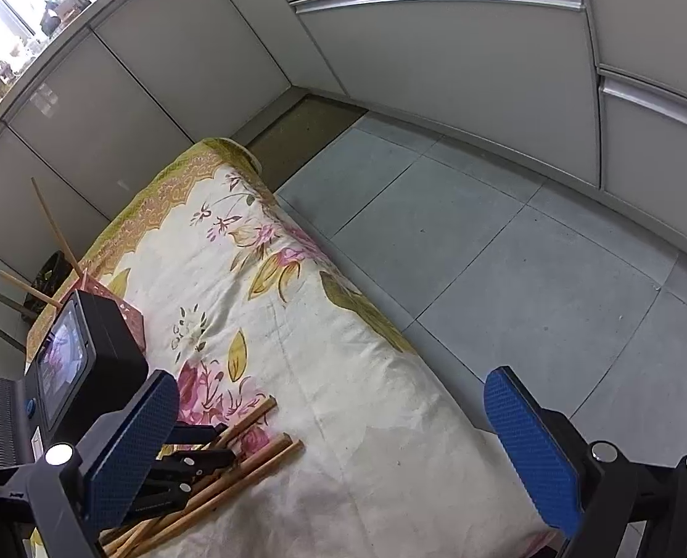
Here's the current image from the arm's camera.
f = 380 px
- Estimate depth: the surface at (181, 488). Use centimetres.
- The estimated depth of the surface at (181, 488) from the camera is 19 cm.
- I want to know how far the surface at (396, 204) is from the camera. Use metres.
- In this image, the depth of the surface at (396, 204) is roughly 0.80 m.
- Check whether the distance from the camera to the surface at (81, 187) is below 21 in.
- nope
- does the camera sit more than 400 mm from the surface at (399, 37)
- yep
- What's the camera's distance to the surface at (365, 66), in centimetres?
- The distance between the lens and the surface at (365, 66) is 77 cm.
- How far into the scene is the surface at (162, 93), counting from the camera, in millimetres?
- The distance from the camera to the surface at (162, 93) is 1023 mm.
